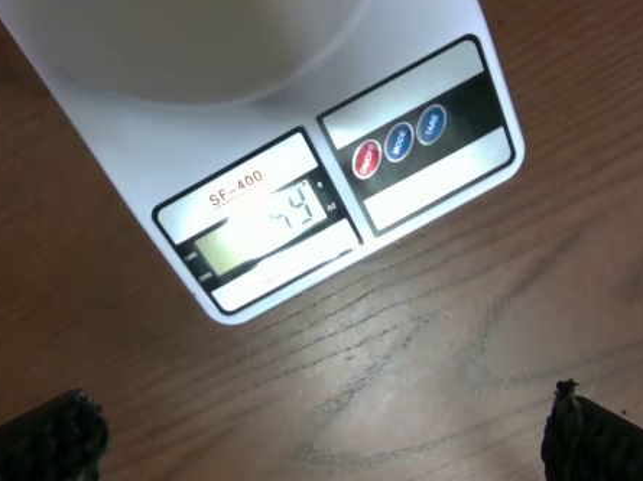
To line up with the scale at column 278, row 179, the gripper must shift left.
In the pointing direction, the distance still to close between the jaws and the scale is 106 mm.
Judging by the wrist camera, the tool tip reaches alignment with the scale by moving up.
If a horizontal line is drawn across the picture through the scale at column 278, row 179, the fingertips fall below it.
